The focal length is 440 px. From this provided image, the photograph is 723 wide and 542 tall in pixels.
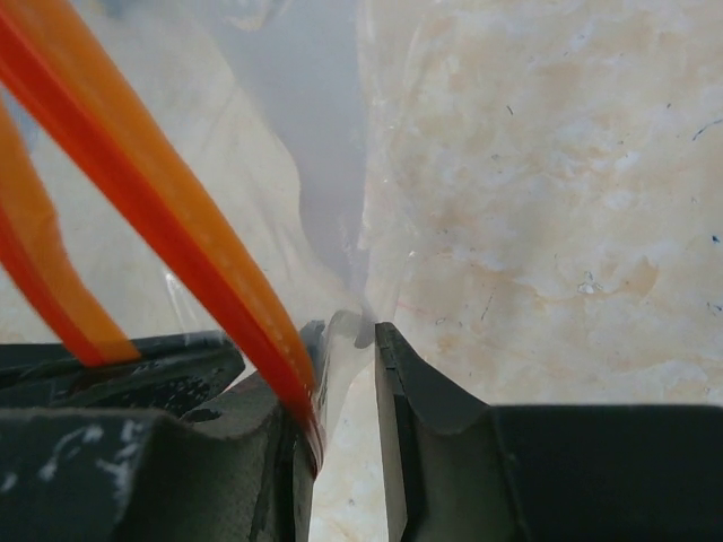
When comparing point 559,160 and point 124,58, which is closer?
point 559,160

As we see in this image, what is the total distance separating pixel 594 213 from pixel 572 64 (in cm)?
9.2

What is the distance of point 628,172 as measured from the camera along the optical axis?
24.0cm

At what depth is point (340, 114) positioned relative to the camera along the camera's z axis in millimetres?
336

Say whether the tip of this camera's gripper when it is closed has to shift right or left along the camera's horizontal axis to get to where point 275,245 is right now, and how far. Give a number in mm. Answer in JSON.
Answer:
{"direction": "left", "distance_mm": 64}

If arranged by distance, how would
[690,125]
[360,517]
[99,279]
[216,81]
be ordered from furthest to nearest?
[99,279] → [216,81] → [360,517] → [690,125]

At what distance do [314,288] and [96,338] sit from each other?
210 millimetres

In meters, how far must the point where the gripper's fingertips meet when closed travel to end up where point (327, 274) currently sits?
0.175

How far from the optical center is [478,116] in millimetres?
284

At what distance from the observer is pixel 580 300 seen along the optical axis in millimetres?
243

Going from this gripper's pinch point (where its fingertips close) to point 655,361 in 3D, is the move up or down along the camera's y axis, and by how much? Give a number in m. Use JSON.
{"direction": "down", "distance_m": 0.024}

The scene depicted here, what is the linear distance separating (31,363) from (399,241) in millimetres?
221

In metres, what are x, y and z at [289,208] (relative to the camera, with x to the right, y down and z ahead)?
(-0.056, -0.052, 0.348)

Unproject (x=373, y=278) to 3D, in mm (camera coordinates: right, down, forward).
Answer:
(8, 3, 305)

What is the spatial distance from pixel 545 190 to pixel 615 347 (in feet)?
0.314

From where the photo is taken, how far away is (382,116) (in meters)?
0.318

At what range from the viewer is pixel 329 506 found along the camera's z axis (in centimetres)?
30.0

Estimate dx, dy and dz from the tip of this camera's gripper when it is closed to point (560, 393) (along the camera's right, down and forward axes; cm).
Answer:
(11.3, 4.5, 9.3)

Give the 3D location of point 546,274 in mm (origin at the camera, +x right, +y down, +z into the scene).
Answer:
(106, 0, 253)

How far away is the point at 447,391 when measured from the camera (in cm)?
9.1

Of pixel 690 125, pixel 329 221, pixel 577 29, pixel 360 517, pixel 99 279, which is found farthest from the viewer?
pixel 99 279

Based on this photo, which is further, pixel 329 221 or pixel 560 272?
pixel 329 221

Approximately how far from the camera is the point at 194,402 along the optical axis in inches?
5.69

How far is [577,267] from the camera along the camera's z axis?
24.6 cm

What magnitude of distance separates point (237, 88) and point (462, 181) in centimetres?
23.2

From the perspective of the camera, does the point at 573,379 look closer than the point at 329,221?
Yes

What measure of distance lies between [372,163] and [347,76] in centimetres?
7.7
